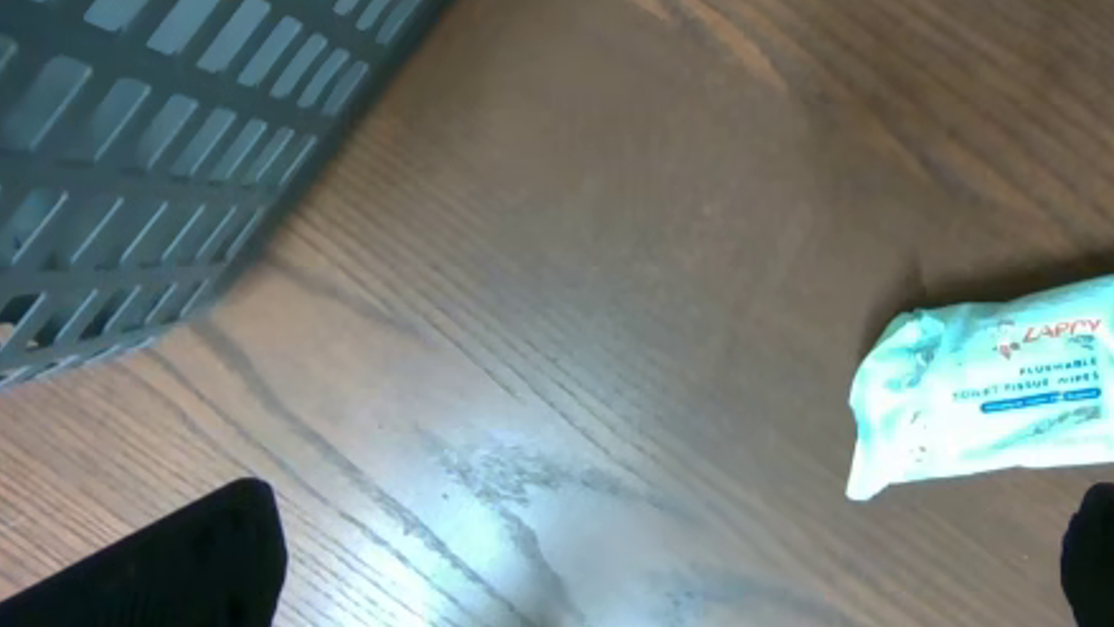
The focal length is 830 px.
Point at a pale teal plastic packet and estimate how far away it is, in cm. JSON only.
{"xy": [998, 384], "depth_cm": 33.8}
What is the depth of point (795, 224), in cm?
36.9
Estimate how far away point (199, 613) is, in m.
0.08
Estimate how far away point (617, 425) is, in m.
0.37
